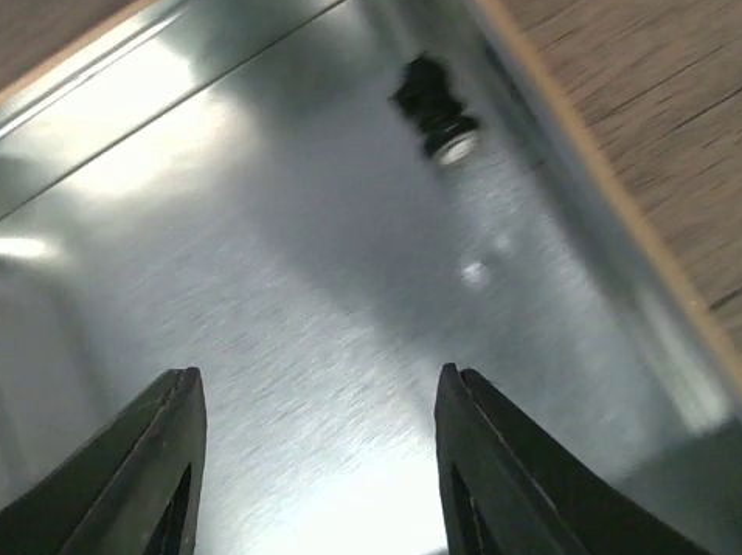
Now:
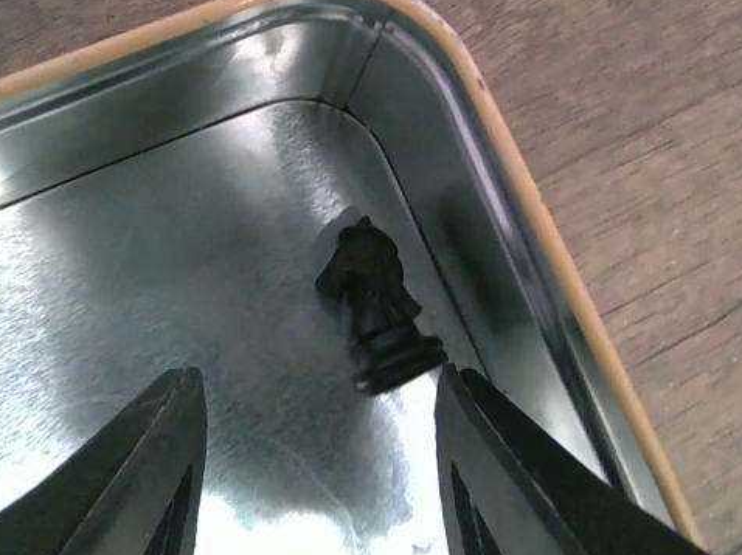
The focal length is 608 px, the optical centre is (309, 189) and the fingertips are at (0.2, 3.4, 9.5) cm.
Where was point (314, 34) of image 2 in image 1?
out of view
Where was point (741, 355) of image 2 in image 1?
out of view
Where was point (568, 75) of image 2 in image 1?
out of view
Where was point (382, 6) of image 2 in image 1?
out of view
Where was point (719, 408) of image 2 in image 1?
out of view
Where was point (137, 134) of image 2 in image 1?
[267, 27]
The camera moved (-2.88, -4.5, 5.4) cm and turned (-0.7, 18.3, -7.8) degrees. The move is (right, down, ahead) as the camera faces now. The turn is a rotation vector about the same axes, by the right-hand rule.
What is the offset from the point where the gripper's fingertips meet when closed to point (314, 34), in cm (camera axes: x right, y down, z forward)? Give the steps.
Same point in image 1: out of view, so can't triangulate
Depth by eye ~ 9.1 cm
Right of the camera = (x - centre x) * depth / focal length = (314 - 309) * 9.1 / 608 = 0.1 cm
Down from the camera = (y - centre y) * depth / focal length = (34 - 189) * 9.1 / 608 = -2.3 cm
From the fingertips = (right, down, depth) - fingertips = (0.1, -2.3, 9.1) - (0.2, 3.4, 9.5) = (-0.1, -5.7, -0.4) cm
Would closing now pinch that exact spot? no
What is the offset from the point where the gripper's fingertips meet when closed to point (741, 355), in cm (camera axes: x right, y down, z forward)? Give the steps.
Same point in image 1: out of view, so can't triangulate
Depth by eye ~ 13.1 cm
Right of the camera ~ 9.5 cm
Down from the camera ~ 3.7 cm
From the fingertips = (right, down, depth) - fingertips = (9.5, 3.7, 13.1) - (0.2, 3.4, 9.5) = (9.3, 0.3, 3.6) cm
Would closing now pinch that exact spot? no
